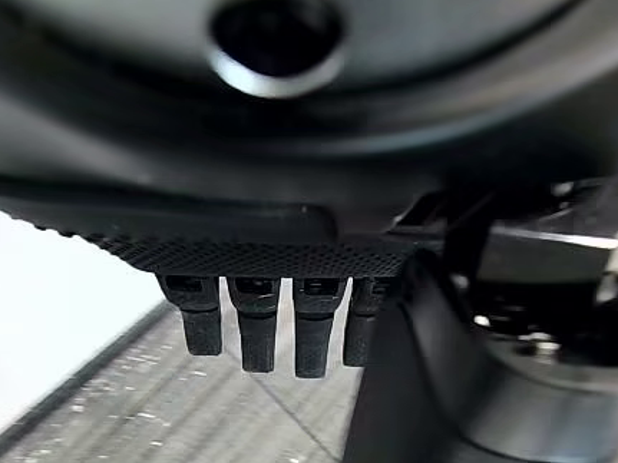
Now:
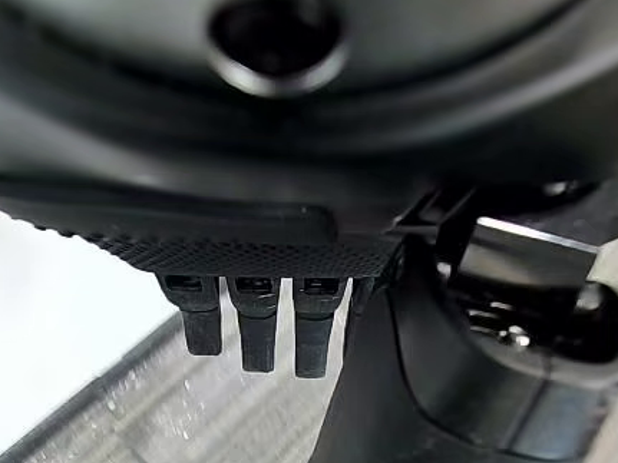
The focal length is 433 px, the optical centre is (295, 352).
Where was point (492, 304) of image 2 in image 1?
on the gripper
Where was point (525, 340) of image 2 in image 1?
on the gripper
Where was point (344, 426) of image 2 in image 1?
on the gripper
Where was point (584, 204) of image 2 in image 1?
on the gripper
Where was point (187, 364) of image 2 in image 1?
hidden
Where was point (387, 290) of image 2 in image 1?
on the gripper
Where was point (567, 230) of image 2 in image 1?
on the gripper
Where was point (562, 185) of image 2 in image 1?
on the gripper
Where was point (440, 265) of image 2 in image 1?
on the gripper
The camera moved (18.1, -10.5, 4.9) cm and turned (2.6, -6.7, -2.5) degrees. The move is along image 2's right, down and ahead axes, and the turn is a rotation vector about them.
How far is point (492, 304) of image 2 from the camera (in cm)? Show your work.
In image 1: it moves with the camera, so can't triangulate
Estimated depth ≈ 5.9 cm
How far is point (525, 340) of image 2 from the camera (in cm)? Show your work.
In image 1: it moves with the camera, so can't triangulate
Estimated depth ≈ 5.3 cm
